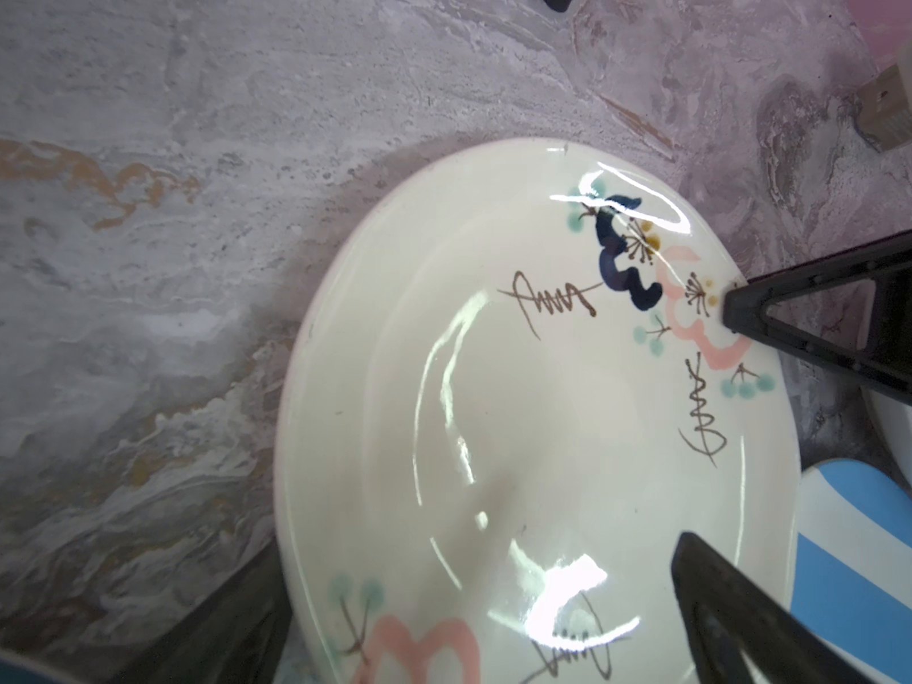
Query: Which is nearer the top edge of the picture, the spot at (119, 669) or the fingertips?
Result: the fingertips
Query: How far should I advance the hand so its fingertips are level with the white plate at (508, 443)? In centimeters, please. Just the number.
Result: 3.9
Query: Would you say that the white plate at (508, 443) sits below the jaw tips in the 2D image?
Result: no
